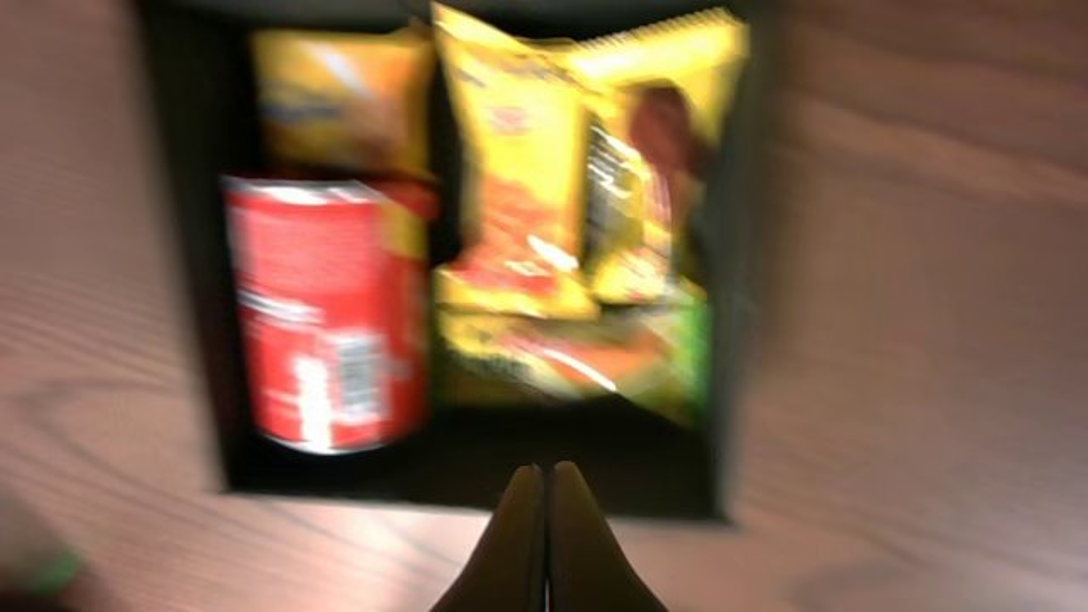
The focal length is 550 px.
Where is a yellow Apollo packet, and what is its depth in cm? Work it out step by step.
Pixel: (342, 82)
Endpoints: (260, 102), (424, 102)
Apparent span = 424 - 260 = 164 px
Actual span ≈ 6.4 cm
Distance from the camera = focal length · actual span / apparent span = 550 · 6.4 / 164 = 21.5 cm
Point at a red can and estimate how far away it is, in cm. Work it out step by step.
Pixel: (327, 238)
Endpoints: (322, 453), (329, 182)
Apparent span = √((329 - 322)² + (453 - 182)²) = 271 px
Actual span ≈ 10.2 cm
Distance from the camera = focal length · actual span / apparent span = 550 · 10.2 / 271 = 20.7 cm
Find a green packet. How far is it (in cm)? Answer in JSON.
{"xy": [515, 359], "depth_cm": 24.2}
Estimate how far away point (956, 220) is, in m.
0.228
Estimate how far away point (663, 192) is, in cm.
20.4
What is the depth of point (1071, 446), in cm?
24.9
